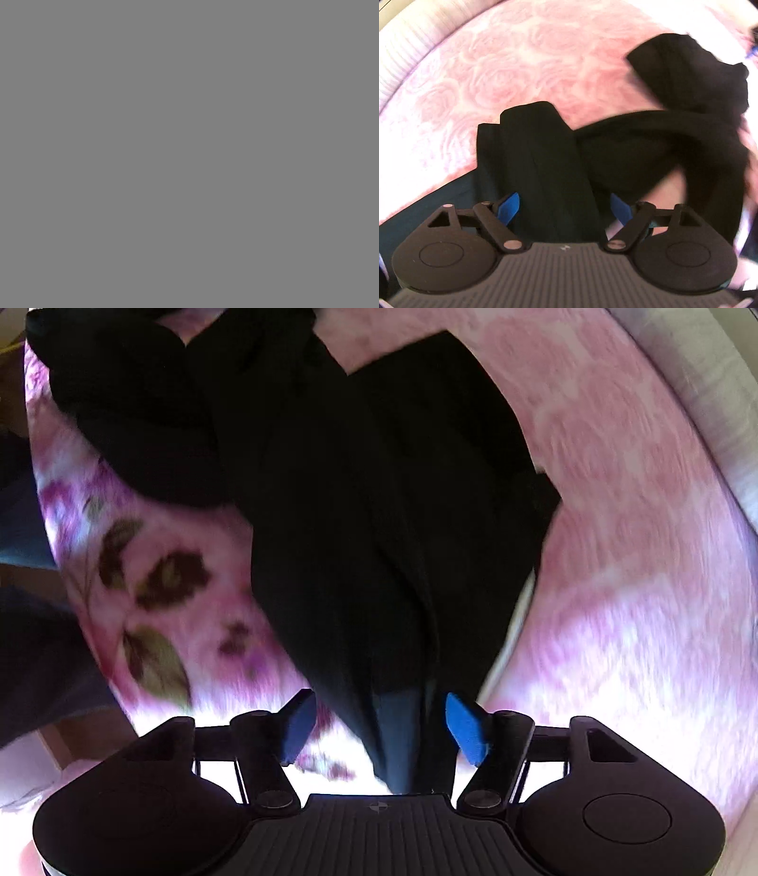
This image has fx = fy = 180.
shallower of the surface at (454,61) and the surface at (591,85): surface at (591,85)
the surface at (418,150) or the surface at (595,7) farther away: surface at (595,7)
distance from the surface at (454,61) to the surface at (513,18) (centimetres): 16.0
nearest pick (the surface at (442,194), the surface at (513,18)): surface at (442,194)
